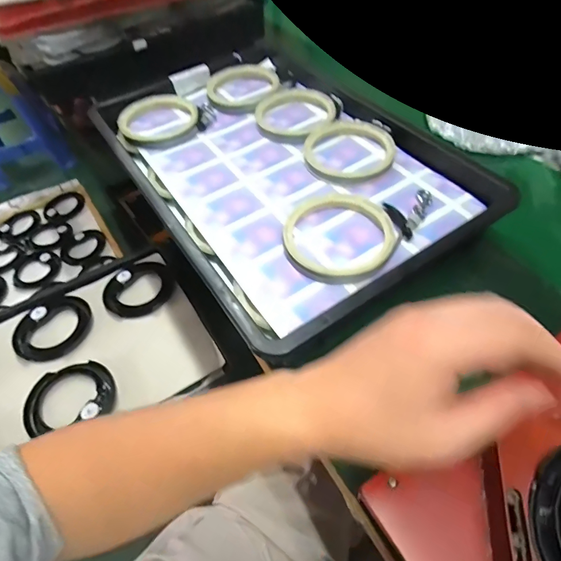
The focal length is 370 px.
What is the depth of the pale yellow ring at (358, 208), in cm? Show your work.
Edge pixels: (282, 236), (398, 236)
Actual span: about 13.4 cm
Span in the image = 398 - 282 = 116 px
Distance from the camera = focal length * actual span / span in the image = 370 * 13.4 / 116 = 42.7 cm
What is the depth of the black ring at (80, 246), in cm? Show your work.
Edge pixels: (60, 257), (106, 237)
Actual span: about 15.2 cm
Span in the image = sqrt((106 - 60)^2 + (257 - 237)^2) = 50 px
Distance from the camera = focal length * actual span / span in the image = 370 * 15.2 / 50 = 112.5 cm
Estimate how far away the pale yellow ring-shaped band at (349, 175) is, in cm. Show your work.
Edge pixels: (302, 150), (395, 150)
Actual span: about 13.1 cm
Span in the image = 395 - 302 = 93 px
Distance from the camera = focal length * actual span / span in the image = 370 * 13.1 / 93 = 52.1 cm
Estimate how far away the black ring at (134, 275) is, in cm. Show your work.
Edge pixels: (103, 289), (174, 289)
Actual span: about 13.9 cm
Span in the image = 174 - 103 = 71 px
Distance from the camera = focal length * actual span / span in the image = 370 * 13.9 / 71 = 72.4 cm
